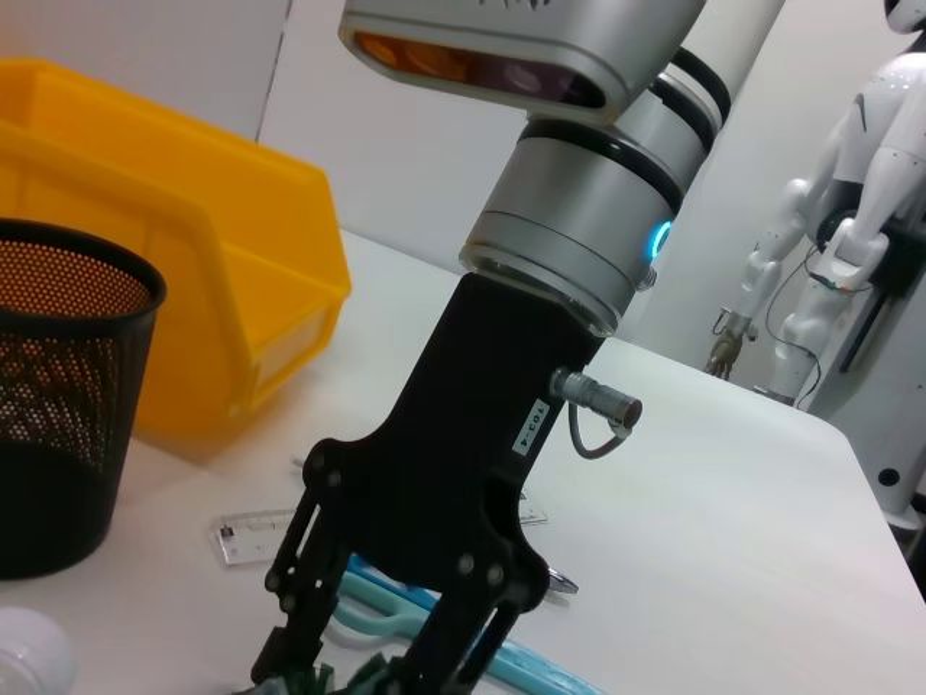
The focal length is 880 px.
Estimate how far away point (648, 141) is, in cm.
24.6
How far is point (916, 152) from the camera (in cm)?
168.1
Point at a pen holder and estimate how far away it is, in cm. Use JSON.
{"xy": [58, 406], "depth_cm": 29.1}
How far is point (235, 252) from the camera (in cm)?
50.8
